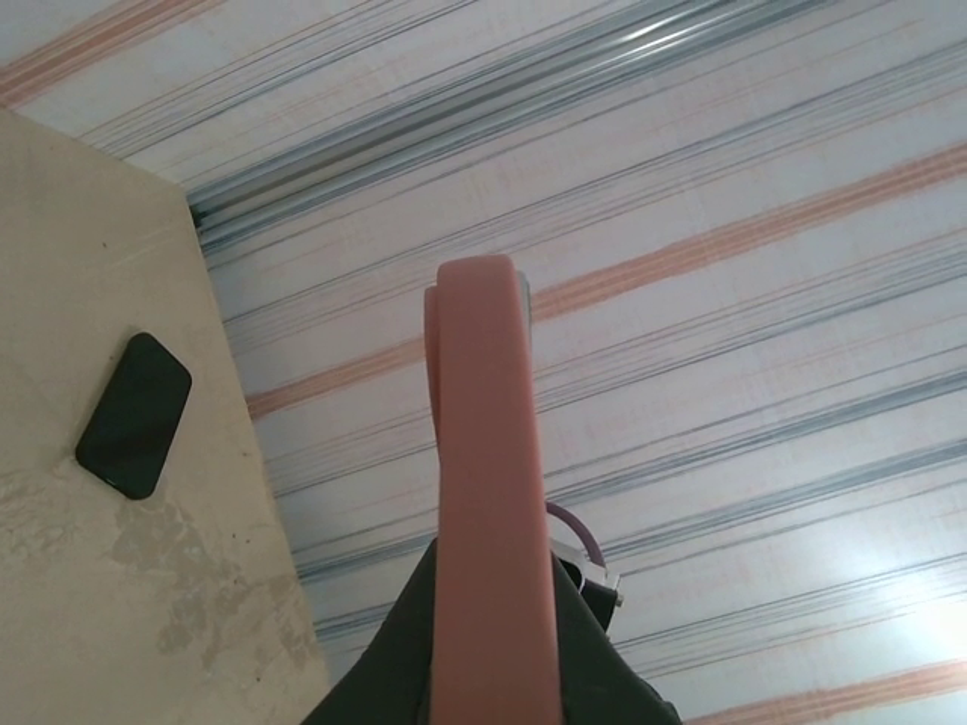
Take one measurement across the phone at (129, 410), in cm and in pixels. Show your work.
True span ≈ 7.3 cm
Edge pixels: (102, 397), (175, 434)
Span in pixels = √((175 - 102)² + (434 - 397)²) = 82 px
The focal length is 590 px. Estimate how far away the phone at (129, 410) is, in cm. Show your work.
Depth = focal length × true span / span in pixels = 590 × 7.3 / 82 = 52.5 cm
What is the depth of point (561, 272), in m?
0.705
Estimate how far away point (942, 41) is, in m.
0.642
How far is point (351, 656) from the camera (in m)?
0.737
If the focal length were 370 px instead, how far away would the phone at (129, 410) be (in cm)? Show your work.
Depth = focal length × true span / span in pixels = 370 × 7.3 / 82 = 32.9 cm
